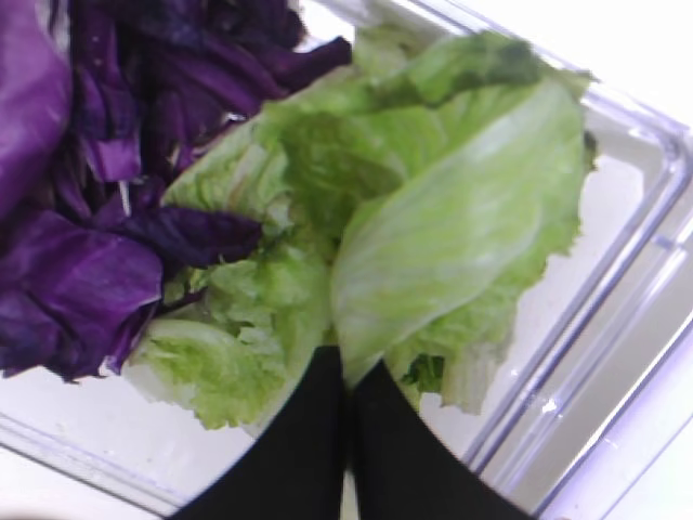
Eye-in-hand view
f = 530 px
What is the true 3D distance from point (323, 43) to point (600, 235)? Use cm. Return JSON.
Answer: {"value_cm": 9.6}
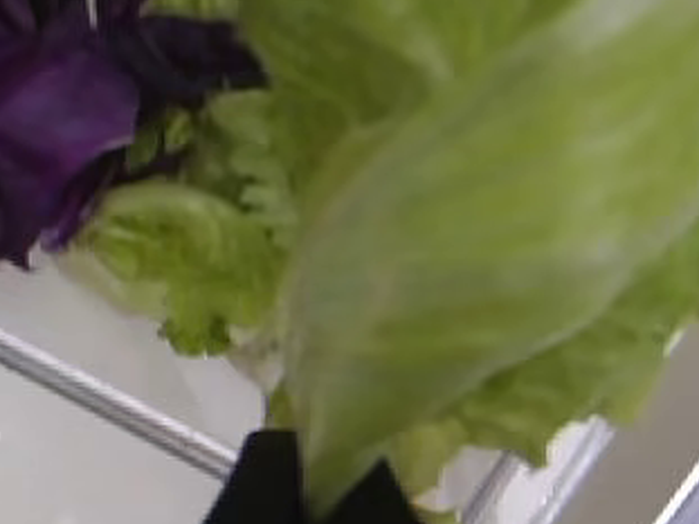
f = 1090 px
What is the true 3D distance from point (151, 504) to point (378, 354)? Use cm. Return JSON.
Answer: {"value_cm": 16.5}
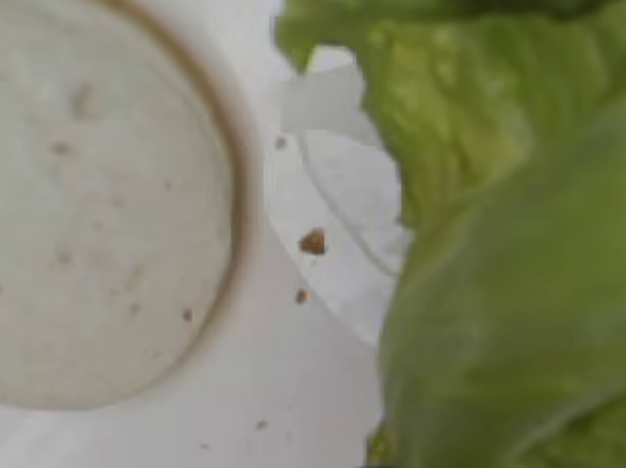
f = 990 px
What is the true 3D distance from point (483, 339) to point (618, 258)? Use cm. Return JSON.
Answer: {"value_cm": 1.6}
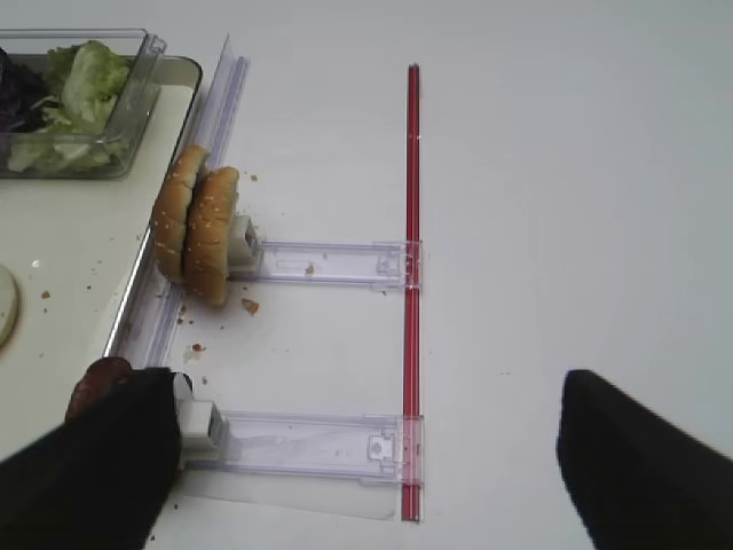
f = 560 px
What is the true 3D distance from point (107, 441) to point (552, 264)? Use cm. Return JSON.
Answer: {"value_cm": 35.6}
